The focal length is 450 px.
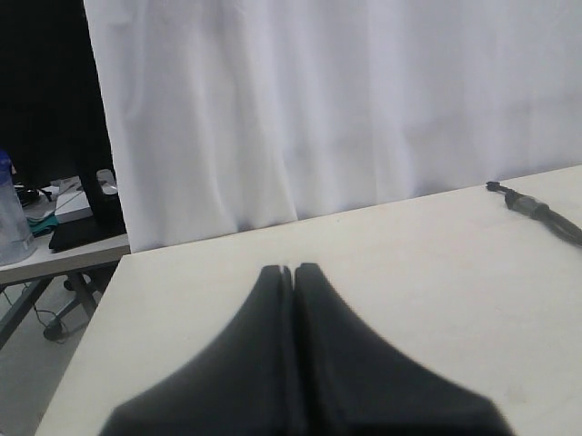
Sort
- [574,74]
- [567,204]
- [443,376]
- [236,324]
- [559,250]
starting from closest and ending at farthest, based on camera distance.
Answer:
[236,324] → [443,376] → [559,250] → [567,204] → [574,74]

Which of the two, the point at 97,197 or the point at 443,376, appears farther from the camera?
the point at 97,197

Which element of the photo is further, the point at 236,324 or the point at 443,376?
the point at 443,376

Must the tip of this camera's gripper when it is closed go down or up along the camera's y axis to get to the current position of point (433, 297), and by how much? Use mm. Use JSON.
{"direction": "down", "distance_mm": 77}

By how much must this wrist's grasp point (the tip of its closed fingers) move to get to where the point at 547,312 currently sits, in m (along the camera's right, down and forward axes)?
(0.250, 0.079, 0.321)

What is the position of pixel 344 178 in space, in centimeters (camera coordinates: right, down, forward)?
(8.8, -3.1, 72.0)

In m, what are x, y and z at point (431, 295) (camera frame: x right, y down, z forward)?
(0.156, 0.107, 0.494)

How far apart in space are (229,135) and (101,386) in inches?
14.26

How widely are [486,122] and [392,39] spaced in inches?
8.19

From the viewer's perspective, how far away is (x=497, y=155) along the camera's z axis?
743mm

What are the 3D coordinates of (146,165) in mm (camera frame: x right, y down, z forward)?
(-215, -49, 675)

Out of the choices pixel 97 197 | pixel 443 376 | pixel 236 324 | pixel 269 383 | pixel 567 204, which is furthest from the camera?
pixel 97 197

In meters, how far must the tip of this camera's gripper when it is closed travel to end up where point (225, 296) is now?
0.46

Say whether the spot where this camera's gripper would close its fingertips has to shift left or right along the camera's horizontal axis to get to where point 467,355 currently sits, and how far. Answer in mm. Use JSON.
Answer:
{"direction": "right", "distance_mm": 158}

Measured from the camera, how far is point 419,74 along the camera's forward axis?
67.7 cm

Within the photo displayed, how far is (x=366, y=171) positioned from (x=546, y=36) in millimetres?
330

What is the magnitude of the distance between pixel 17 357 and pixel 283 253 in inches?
53.70

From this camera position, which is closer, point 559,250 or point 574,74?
point 559,250

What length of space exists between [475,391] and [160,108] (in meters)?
0.52

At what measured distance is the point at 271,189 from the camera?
699 mm

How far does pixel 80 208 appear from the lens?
93.7 centimetres

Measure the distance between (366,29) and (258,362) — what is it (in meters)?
0.64

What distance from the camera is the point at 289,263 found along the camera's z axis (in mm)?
608

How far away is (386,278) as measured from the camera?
54.0 cm

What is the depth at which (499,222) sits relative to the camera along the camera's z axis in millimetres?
618

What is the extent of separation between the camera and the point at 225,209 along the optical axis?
0.71 meters

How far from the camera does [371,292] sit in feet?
1.70
